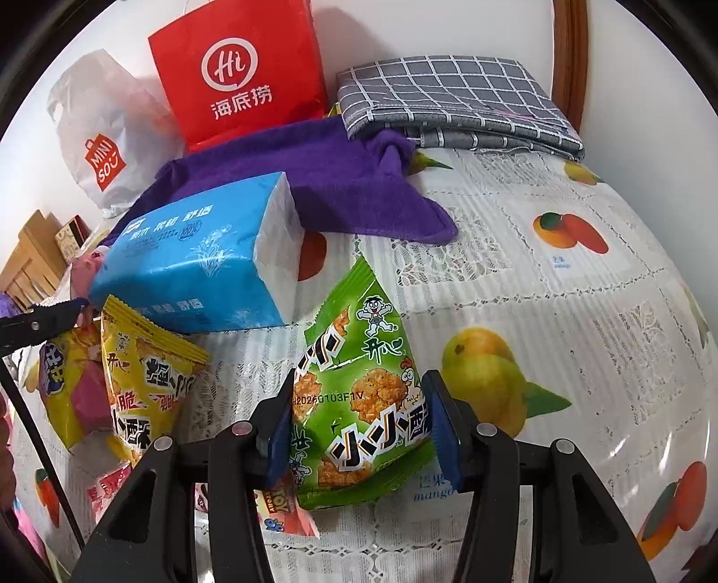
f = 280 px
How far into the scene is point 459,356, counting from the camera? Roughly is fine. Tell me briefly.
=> Estimated at 0.13 m.
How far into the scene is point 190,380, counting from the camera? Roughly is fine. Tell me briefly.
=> Estimated at 0.13 m.
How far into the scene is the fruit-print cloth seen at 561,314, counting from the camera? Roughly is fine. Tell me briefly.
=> Estimated at 0.14 m.
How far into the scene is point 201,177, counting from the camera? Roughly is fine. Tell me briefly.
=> Estimated at 0.32 m.
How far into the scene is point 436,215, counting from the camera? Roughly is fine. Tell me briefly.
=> Estimated at 0.18 m.
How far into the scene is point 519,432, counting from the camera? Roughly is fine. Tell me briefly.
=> Estimated at 0.10 m.
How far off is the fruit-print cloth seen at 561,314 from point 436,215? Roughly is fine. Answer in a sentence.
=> They're about 0.11 m apart.
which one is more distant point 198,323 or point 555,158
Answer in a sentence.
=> It would be point 555,158.
